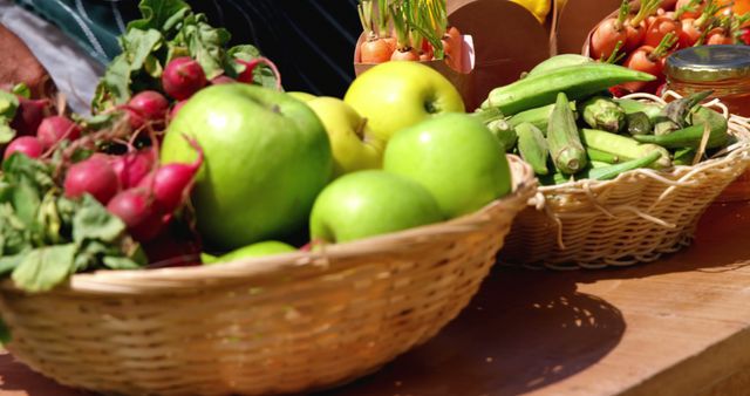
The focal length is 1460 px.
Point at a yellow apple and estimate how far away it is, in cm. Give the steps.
Position in the image: (401, 96)
Opposite edges: (343, 100), (459, 94)
Size in pixels = sqrt((459 - 343)^2 + (100 - 94)^2) = 116 px
True size ≈ 7.1 cm
Depth = focal length * true size / size in pixels = 1460 * 7.1 / 116 = 89.4 cm
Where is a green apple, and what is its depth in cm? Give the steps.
Position in the image: (251, 162)
Opposite edges: (219, 86), (280, 237)
Size in pixels = sqrt((280 - 219)^2 + (237 - 86)^2) = 163 px
True size ≈ 8.5 cm
Depth = focal length * true size / size in pixels = 1460 * 8.5 / 163 = 76.1 cm
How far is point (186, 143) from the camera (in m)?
0.762
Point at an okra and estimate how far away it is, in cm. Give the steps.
Position in the image: (560, 83)
Opposite edges: (482, 103), (652, 75)
Size in pixels = sqrt((652 - 482)^2 + (103 - 75)^2) = 172 px
True size ≈ 12.3 cm
Depth = focal length * true size / size in pixels = 1460 * 12.3 / 172 = 104.4 cm
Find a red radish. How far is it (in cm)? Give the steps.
Position in the image: (172, 181)
Opposite edges: (155, 202), (200, 148)
Size in pixels = sqrt((200 - 155)^2 + (202 - 148)^2) = 70 px
True size ≈ 3.5 cm
Depth = focal length * true size / size in pixels = 1460 * 3.5 / 70 = 73.0 cm
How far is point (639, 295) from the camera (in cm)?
91.7
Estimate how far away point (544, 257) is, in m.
0.961
